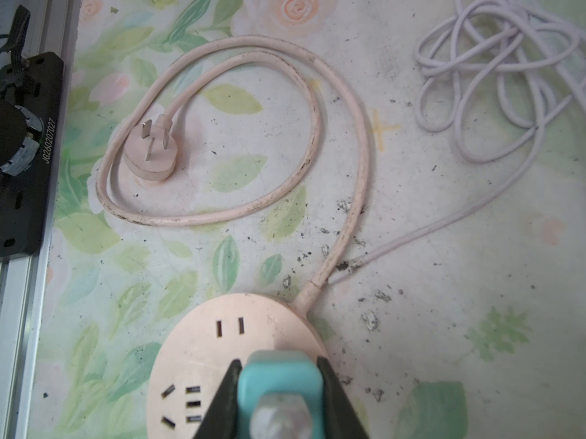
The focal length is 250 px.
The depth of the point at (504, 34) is 0.17 m.
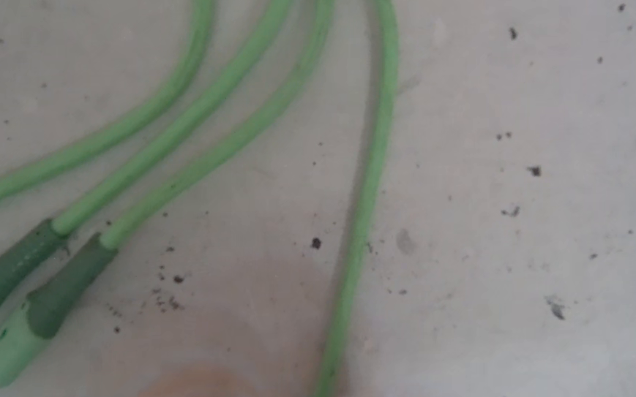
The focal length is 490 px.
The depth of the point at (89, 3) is 0.10 m.
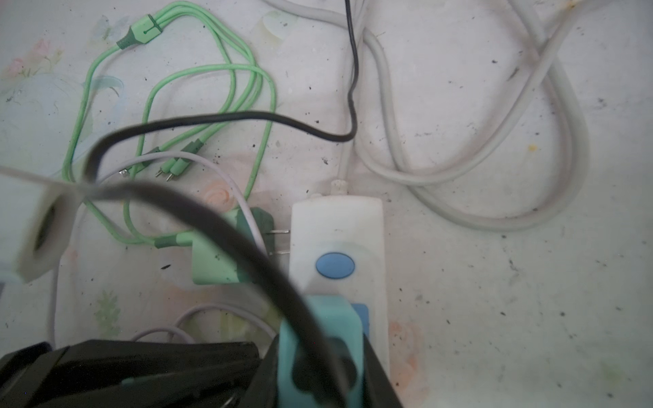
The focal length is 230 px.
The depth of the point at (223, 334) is 0.15 m.
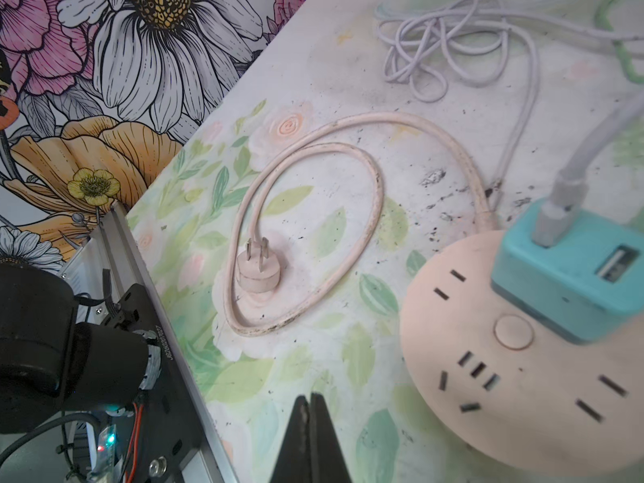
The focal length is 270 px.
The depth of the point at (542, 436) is 0.11 m.
